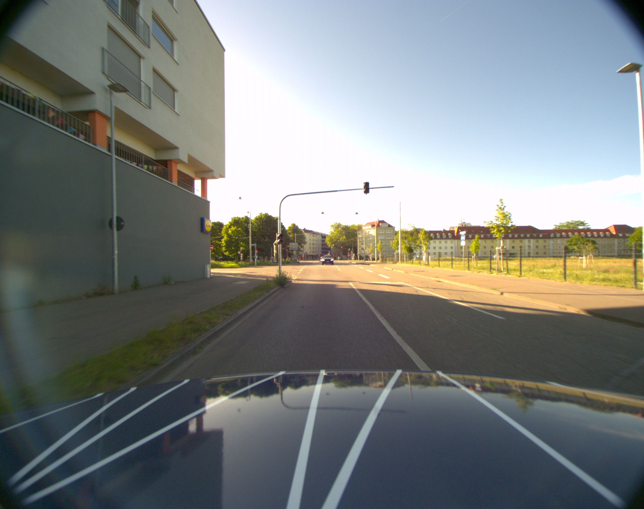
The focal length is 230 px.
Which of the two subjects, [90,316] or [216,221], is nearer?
[90,316]

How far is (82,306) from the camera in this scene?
7.23 metres

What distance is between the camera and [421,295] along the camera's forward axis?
9562 millimetres

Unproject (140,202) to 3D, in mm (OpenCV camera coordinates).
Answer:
(-8515, -2519, 10570)

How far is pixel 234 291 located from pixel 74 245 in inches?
219

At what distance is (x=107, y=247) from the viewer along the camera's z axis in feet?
29.3

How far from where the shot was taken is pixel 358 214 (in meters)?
36.3

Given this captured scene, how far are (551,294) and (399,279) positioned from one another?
25.0 ft

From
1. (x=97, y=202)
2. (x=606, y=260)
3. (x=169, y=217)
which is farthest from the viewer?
(x=169, y=217)

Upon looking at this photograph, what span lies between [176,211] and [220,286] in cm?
526

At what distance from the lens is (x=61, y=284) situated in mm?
7389

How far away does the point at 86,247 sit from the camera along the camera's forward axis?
8163 mm

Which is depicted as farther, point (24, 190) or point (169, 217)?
point (169, 217)

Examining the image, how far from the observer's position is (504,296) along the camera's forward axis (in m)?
9.13

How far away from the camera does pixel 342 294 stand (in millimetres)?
9660

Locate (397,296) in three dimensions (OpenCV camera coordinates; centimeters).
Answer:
(295, 158, 899)

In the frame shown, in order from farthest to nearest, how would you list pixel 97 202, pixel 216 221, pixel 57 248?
pixel 216 221, pixel 97 202, pixel 57 248

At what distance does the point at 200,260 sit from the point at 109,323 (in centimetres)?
1048

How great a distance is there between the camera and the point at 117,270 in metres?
9.33

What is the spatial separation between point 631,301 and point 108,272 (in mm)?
18891

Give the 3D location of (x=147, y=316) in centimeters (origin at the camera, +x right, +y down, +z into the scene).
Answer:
(-481, 163, 620)

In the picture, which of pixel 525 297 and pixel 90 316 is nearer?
pixel 90 316

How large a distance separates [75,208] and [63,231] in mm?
912
